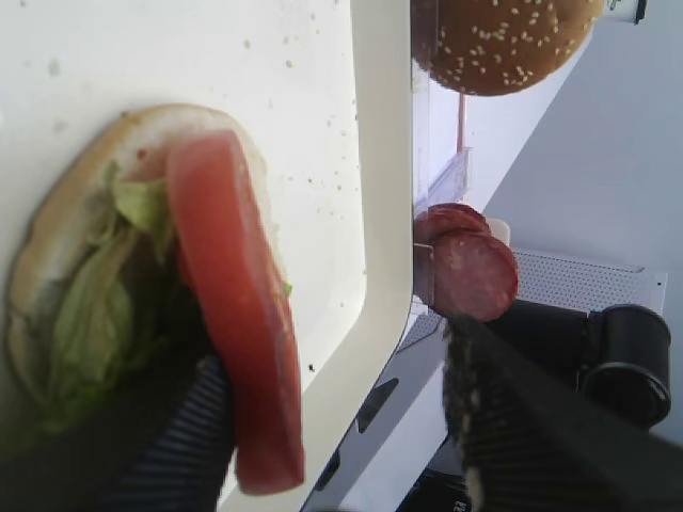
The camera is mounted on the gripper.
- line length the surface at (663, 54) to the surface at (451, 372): 71 in
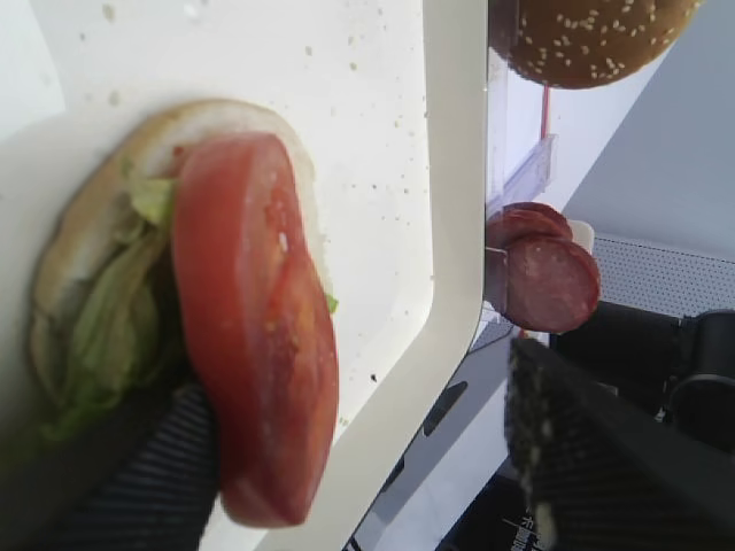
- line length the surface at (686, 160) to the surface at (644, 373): 58 in
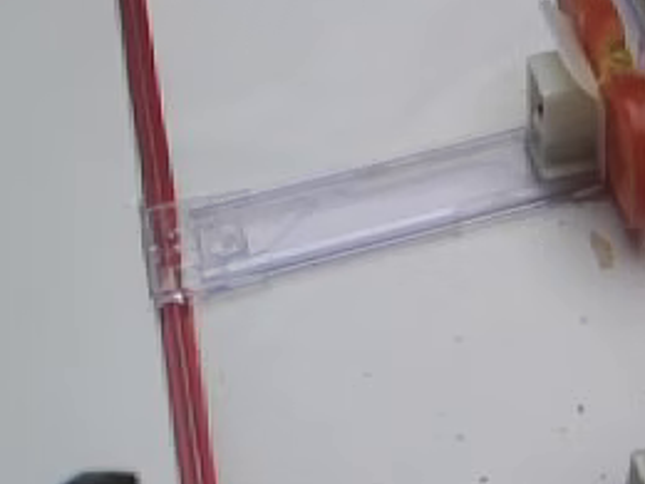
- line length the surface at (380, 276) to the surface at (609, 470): 4 in
